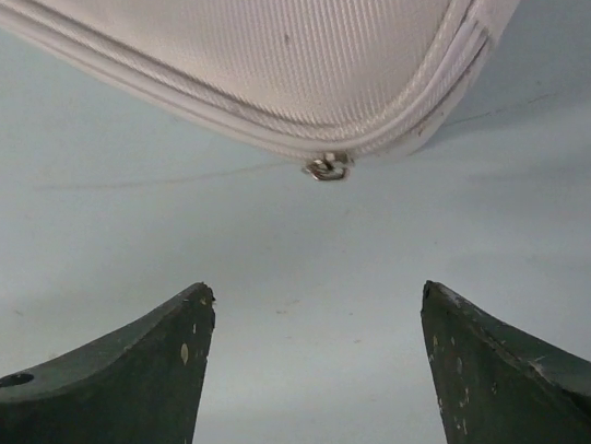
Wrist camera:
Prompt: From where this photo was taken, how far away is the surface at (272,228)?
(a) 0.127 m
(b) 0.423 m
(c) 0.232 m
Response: (c) 0.232 m

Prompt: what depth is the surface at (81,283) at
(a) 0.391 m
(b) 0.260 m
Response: (b) 0.260 m

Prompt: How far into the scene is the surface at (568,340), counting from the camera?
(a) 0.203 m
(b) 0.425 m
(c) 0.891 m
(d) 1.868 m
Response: (a) 0.203 m

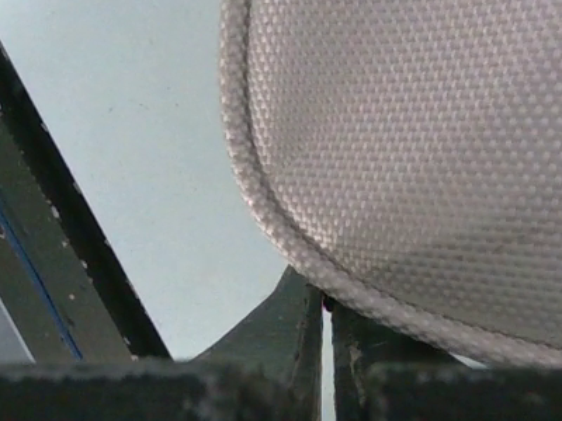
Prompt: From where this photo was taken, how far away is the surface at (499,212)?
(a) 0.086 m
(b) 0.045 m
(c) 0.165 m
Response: (a) 0.086 m

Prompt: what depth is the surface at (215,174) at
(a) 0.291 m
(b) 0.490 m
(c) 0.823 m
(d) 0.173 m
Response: (a) 0.291 m

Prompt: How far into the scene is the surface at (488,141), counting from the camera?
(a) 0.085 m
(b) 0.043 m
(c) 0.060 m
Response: (a) 0.085 m

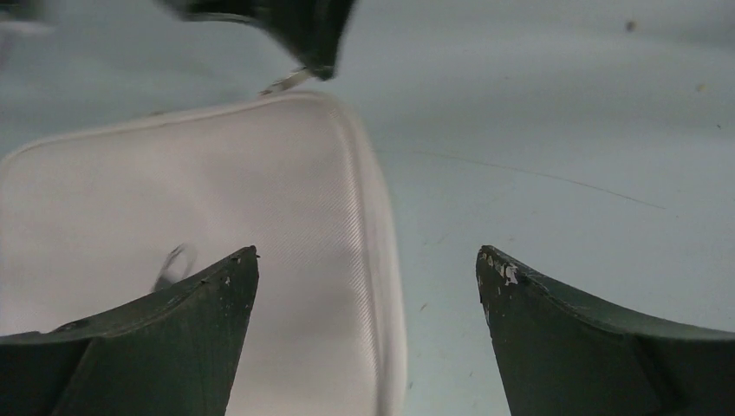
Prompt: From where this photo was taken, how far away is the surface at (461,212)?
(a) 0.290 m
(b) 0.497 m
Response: (a) 0.290 m

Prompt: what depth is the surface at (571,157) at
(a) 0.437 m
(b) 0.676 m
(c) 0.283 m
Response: (c) 0.283 m

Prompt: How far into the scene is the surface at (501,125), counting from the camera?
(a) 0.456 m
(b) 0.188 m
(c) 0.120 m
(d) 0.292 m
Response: (d) 0.292 m

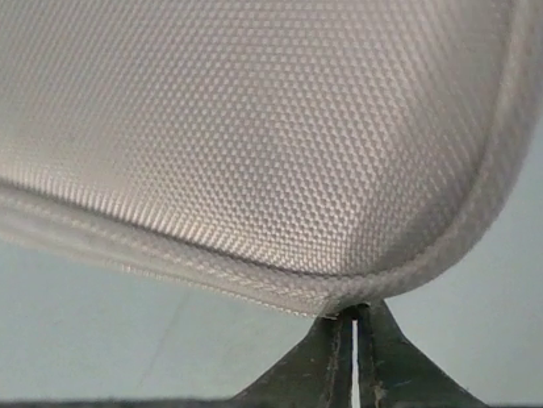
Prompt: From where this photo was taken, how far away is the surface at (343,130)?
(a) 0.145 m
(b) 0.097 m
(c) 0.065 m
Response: (b) 0.097 m

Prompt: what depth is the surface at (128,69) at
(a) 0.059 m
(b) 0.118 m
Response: (b) 0.118 m

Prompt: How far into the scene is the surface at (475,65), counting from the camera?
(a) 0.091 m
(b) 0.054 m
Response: (a) 0.091 m

